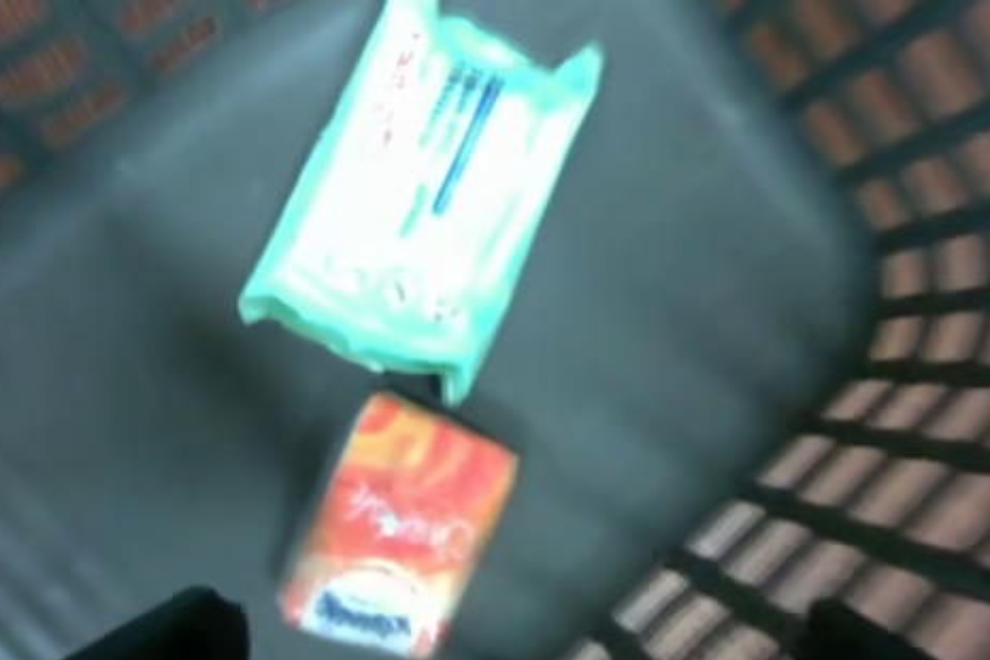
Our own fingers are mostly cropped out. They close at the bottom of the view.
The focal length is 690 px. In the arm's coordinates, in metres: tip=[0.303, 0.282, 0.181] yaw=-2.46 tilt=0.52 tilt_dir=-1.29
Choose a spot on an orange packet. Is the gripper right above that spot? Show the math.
Orange packet: at (420, 486)
Spot straight below the gripper: (419, 488)
Offset right in the picture ≈ 0.001 m
Offset up in the picture ≈ 0.001 m
Picture right, in the arm's axes = (cos(yaw), sin(yaw)) = (cos(-2.46), sin(-2.46)) = (-0.777, -0.630)
Picture up, in the arm's axes = (-sin(yaw), cos(yaw)) = (0.630, -0.777)
Move = offset right * picture right + offset up * picture up = 0.001 * (-0.777, -0.630) + 0.001 * (0.630, -0.777) = (0.000, -0.001) m
New position = tip + move = (0.303, 0.282) + (0.000, -0.001) = (0.303, 0.281) m
Distance to move = sqrt(0.000^2 + (-0.001)^2) = 0.001 m
Lined up (within 0.02 m)? 0.001 < 0.02, so yes
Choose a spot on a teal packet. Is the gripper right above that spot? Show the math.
Teal packet: at (392, 258)
Spot straight below the gripper: (419, 488)
Offset right in the picture ≈ -0.010 m
Offset up in the picture ≈ 0.079 m
Picture right, in the arm's axes = (cos(yaw), sin(yaw)) = (cos(-2.46), sin(-2.46)) = (-0.777, -0.630)
Picture up, in the arm's axes = (-sin(yaw), cos(yaw)) = (0.630, -0.777)
Move = offset right * picture right + offset up * picture up = -0.010 * (-0.777, -0.630) + 0.079 * (0.630, -0.777) = (0.058, -0.055) m
New position = tip + move = (0.303, 0.282) + (0.058, -0.055) = (0.361, 0.227) m
Distance to move = sqrt(0.058^2 + (-0.055)^2) = 0.080 m
Lined up (within 0.02 m)? 0.080 >= 0.02, so no
